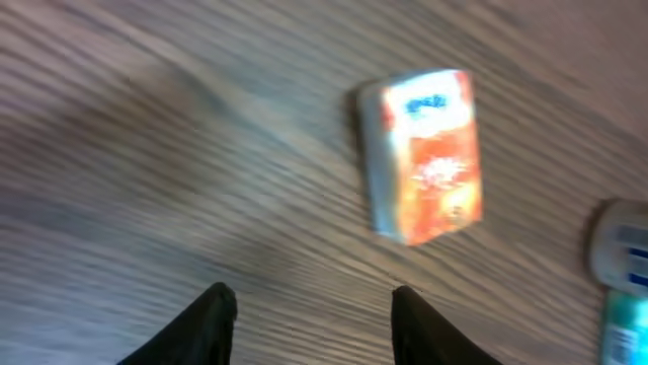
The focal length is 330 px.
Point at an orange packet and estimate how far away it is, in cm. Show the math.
Position in the image: (419, 126)
Edges: (414, 75), (430, 239)
Span in the image = √((430 - 414)² + (239 - 75)²) = 165 px
Physical span ≈ 7.6 cm
Depth = focal length · physical span / span in the image = 330 · 7.6 / 165 = 15.2 cm
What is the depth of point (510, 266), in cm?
21.6
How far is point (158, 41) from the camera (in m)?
0.129
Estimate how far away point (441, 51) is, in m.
0.179
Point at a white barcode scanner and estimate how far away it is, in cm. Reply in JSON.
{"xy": [620, 233], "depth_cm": 21.7}
